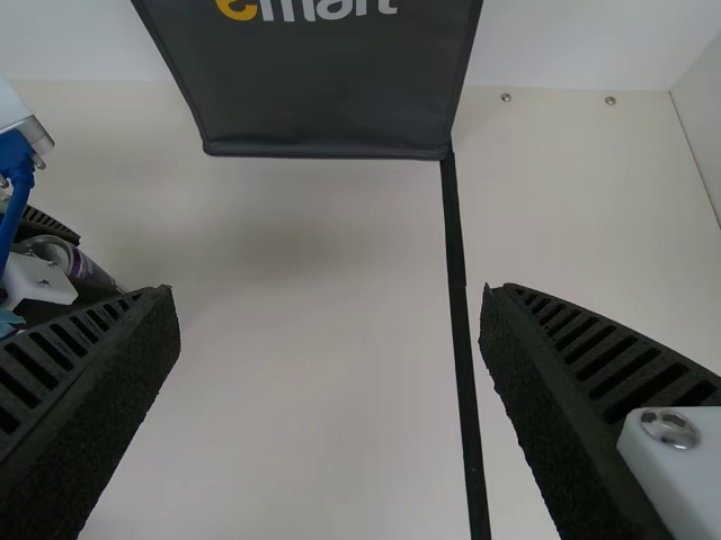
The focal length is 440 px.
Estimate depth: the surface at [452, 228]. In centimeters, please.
approximately 49.8 cm
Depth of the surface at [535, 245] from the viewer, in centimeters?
approximately 49.0 cm
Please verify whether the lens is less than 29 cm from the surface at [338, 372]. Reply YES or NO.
NO
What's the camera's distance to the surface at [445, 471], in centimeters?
approximately 39.3 cm
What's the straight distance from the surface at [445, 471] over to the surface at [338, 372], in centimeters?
approximately 13.1 cm
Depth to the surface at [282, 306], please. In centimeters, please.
approximately 45.7 cm
